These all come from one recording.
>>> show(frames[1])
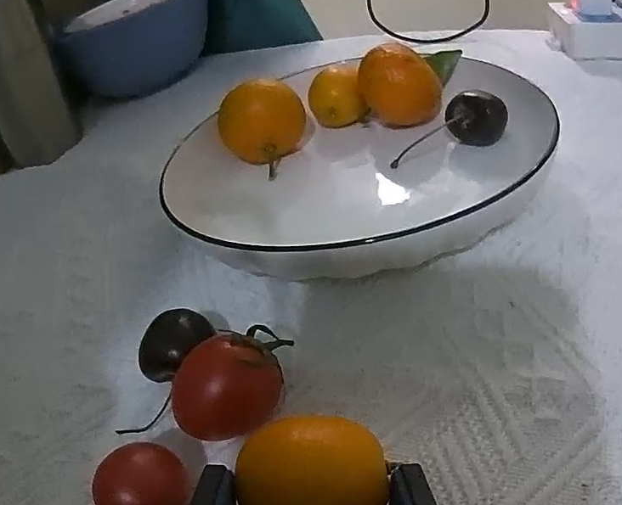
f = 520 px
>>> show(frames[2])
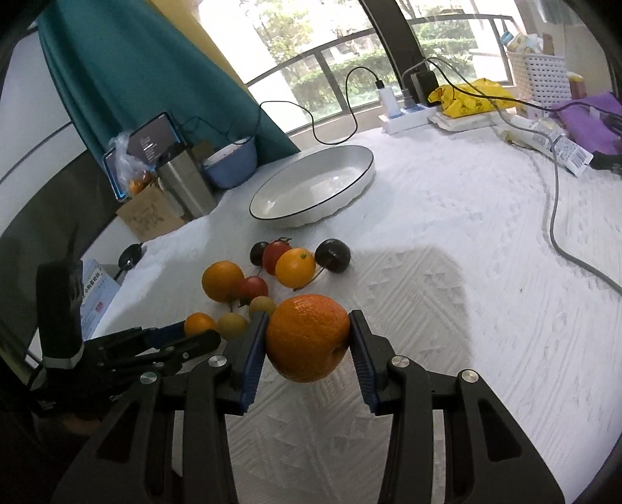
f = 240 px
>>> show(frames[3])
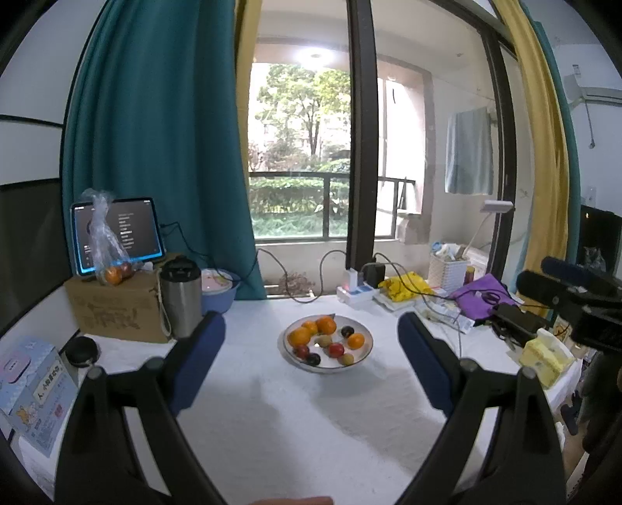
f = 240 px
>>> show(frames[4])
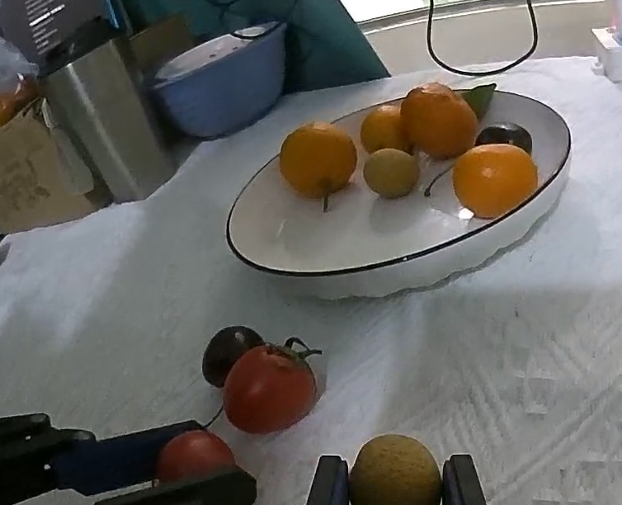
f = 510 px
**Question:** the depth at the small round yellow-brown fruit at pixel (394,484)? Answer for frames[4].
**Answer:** Around 106mm.

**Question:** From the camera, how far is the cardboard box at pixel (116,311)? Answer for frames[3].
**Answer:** Around 362mm.

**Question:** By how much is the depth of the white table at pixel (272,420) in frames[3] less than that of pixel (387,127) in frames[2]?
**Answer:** 91mm.

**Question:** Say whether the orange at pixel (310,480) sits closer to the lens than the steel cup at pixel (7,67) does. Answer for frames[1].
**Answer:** Yes.

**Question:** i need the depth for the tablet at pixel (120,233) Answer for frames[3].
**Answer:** Around 434mm.

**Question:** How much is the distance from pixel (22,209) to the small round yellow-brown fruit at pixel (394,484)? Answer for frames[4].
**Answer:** Around 582mm.

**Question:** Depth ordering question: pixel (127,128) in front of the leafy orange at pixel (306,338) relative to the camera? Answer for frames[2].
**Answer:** No.

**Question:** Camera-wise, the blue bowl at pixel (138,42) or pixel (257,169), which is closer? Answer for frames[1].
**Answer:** Pixel (257,169).

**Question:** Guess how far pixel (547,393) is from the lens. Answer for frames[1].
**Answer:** Around 134mm.

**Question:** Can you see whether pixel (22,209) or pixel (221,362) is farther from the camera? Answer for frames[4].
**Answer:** Pixel (22,209).

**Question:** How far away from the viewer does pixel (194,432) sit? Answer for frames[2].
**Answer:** Around 43mm.

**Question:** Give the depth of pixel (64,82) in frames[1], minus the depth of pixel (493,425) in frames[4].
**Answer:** 243mm.

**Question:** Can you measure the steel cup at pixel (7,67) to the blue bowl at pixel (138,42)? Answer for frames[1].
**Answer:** Around 111mm.

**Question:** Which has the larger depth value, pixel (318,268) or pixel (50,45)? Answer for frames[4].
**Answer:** Pixel (50,45).

